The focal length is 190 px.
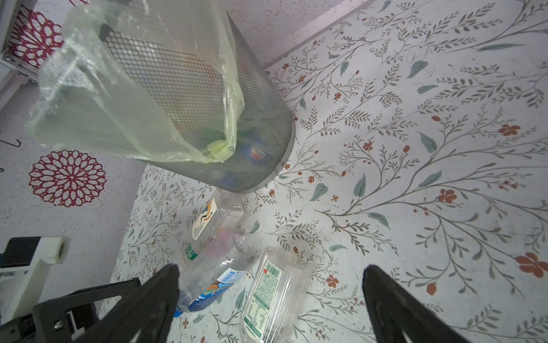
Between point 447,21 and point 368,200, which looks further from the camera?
point 447,21

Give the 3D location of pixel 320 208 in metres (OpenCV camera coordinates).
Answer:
(0.074, 0.058, 0.290)

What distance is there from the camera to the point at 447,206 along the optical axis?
0.212 metres

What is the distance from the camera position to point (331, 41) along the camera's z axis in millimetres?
409

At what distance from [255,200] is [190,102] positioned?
218 millimetres

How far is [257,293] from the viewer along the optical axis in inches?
9.18

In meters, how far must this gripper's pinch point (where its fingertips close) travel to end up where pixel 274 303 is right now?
0.157

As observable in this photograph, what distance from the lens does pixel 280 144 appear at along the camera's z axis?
1.101 ft

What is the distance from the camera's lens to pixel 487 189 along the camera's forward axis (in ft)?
0.654

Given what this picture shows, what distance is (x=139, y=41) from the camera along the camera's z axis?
142mm

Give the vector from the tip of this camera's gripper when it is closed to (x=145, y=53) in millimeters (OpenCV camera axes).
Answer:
(-97, -133, 53)

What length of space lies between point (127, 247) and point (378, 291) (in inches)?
27.89

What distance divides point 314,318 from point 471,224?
20.2 centimetres

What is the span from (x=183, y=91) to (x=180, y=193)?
15.73 inches

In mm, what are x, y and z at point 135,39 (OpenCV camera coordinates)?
(-100, -87, 140)

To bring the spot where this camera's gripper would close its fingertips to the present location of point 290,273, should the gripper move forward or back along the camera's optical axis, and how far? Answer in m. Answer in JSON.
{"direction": "forward", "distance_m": 0.130}

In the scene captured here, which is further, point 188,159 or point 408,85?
point 408,85

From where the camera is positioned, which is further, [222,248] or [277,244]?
[277,244]

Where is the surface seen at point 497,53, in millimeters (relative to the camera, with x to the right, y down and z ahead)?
(281, -133, 238)

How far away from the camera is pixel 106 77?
0.137 meters

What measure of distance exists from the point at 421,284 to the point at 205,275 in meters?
0.273

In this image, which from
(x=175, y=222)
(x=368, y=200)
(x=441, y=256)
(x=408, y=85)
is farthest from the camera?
(x=175, y=222)

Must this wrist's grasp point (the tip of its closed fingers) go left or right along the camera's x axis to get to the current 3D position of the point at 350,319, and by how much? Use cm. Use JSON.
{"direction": "right", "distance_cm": 9.2}

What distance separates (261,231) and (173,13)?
29.2 centimetres

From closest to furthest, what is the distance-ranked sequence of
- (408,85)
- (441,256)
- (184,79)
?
(184,79) → (441,256) → (408,85)

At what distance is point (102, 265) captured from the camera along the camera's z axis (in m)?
0.610

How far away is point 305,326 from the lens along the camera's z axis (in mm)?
245
